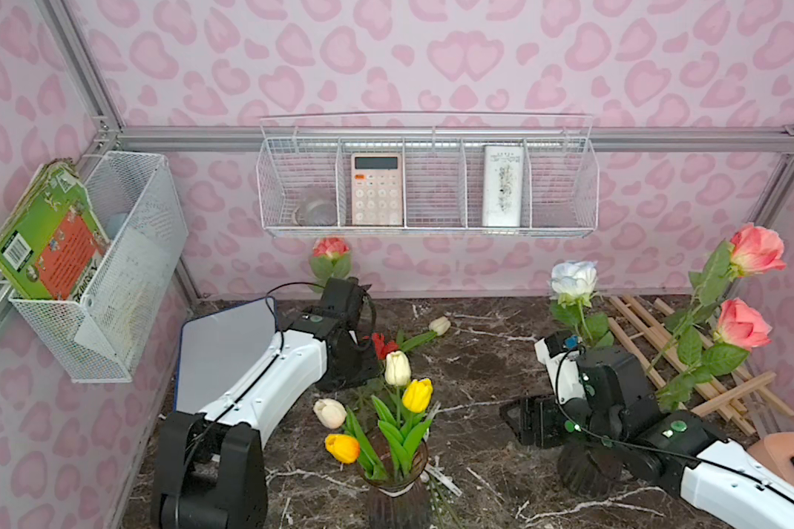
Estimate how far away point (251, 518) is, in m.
0.527
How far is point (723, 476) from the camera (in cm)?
52.2
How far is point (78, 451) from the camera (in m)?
0.893
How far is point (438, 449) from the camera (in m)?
0.990
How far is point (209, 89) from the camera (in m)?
0.925
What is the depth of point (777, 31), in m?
0.861
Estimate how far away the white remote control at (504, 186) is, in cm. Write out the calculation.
True size ~ 13.5 cm
Edges: (504, 145), (504, 228)
Size in pixels = 228 - 145 = 83 px
Focal length ~ 560 px
Depth = focal length * true size / size in pixels = 560 * 13.5 / 83 = 91.1 cm
